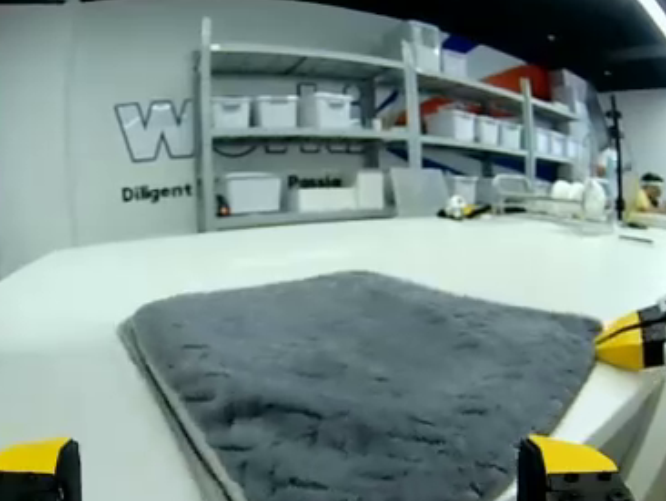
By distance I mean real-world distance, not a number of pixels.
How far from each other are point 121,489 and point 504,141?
3.807 meters

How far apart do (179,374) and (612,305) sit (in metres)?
0.472

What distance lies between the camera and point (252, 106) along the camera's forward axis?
248.3 cm

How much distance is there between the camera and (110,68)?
2319 millimetres

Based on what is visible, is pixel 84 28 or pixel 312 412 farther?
pixel 84 28

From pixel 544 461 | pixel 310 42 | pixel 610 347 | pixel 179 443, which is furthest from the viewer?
pixel 310 42

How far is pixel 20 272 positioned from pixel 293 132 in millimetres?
2024

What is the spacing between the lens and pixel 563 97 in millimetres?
4224

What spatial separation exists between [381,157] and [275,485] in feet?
11.083

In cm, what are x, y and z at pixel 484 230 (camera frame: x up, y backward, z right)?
(6.4, -109.8, 45.7)

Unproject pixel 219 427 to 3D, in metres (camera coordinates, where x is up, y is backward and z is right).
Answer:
(-0.087, -0.170, -0.055)

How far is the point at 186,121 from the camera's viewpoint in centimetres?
265.7

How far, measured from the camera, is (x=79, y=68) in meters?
2.195

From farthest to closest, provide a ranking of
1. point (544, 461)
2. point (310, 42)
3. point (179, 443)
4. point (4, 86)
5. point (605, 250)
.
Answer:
point (310, 42), point (4, 86), point (605, 250), point (179, 443), point (544, 461)

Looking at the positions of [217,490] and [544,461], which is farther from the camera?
[217,490]

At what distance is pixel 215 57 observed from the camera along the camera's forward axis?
225.3cm

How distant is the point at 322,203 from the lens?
2.766m

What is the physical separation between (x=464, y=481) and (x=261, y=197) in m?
2.569

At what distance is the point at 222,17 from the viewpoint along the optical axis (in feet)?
8.716

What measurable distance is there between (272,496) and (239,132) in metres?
2.449

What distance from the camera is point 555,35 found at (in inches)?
137.35

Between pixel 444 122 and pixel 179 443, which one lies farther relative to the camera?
pixel 444 122

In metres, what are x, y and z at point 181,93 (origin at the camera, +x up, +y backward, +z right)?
(1.211, -2.607, -1.124)
